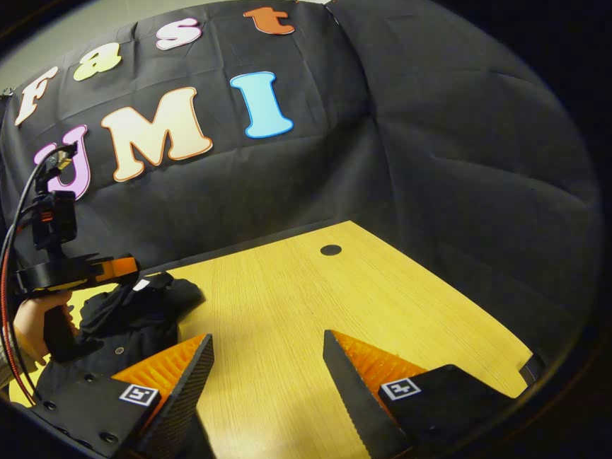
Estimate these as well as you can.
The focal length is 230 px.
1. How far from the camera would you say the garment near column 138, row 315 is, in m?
Around 0.361 metres.
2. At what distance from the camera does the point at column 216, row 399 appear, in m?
0.217 metres.
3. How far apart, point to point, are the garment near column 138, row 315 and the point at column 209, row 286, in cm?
I get 19.0 centimetres.
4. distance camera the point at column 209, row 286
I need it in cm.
Maybe 50.0 centimetres.
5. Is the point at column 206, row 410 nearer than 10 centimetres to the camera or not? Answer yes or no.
No.
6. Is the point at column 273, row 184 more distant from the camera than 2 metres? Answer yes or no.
No.
